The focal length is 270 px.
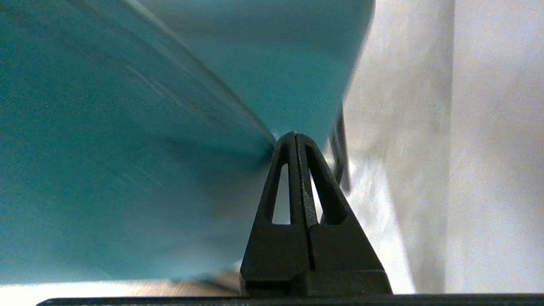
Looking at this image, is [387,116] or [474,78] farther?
[387,116]

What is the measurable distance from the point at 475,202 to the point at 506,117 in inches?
5.97

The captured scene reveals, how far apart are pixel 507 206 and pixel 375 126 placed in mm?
566

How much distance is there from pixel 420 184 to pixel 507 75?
15.33 inches

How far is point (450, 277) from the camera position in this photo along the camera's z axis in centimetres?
51.8

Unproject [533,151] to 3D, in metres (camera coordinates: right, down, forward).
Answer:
(0.323, -0.002, 0.327)

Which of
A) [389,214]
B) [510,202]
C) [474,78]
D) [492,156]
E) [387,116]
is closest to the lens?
[510,202]

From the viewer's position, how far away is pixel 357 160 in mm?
853

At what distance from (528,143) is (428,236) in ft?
1.368

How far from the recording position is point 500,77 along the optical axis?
47.3 centimetres

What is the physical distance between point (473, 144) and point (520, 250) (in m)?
0.296

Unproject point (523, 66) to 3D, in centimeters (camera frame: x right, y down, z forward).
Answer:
(37.9, -13.1, 39.9)

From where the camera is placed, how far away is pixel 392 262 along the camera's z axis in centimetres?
66.3

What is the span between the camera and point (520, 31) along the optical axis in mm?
435

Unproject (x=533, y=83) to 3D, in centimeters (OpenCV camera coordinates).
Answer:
(35.8, -9.6, 36.3)

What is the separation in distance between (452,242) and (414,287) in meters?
0.159

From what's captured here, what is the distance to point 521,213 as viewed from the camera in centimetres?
32.2

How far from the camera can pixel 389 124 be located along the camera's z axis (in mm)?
889

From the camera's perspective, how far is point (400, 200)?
2.473 feet

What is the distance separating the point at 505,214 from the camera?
0.358 meters

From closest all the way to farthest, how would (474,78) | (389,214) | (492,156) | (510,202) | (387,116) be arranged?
(510,202), (492,156), (474,78), (389,214), (387,116)

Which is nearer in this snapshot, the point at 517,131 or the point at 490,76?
the point at 517,131

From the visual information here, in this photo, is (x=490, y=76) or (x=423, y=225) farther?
(x=423, y=225)
